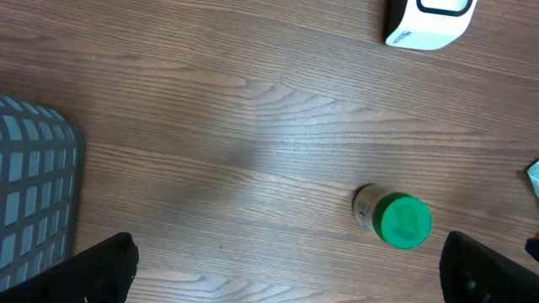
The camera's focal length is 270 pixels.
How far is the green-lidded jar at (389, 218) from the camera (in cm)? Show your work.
Physical span ~ 6.1 cm
Edges: (380, 238), (403, 193)
Span in pixels = sqrt((403 - 380)**2 + (238 - 193)**2) = 51 px
Depth = focal length * physical span / span in pixels = 270 * 6.1 / 51 = 32.3 cm
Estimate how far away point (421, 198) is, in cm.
41.7
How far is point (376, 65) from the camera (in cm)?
39.7
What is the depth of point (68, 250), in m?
0.341
